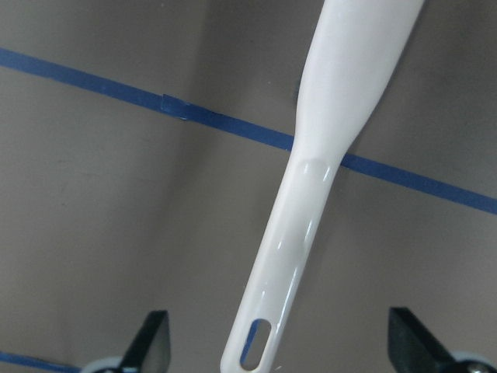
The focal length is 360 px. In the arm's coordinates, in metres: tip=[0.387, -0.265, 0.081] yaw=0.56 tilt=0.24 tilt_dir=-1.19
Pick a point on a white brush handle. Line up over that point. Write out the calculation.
White brush handle: at (359, 39)
Spot straight below the gripper: (276, 298)
Error right in the image ≈ 0.036 m
Error up in the image ≈ 0.117 m
Image right, in the arm's axes = (cos(yaw), sin(yaw)) = (cos(0.56), sin(0.56)) = (0.847, 0.531)
Image up, in the arm's axes = (-sin(yaw), cos(yaw)) = (-0.531, 0.847)
Move = error right · image right + error up · image up = 0.036 · (0.847, 0.531) + 0.117 · (-0.531, 0.847) = (-0.032, 0.118) m
New position = tip + move = (0.387, -0.265) + (-0.032, 0.118) = (0.355, -0.147) m
Length of the move = √((-0.032)² + 0.118²) = 0.122 m
Lined up to begin with (within 0.02 m)? 0.122 ≥ 0.02, so no
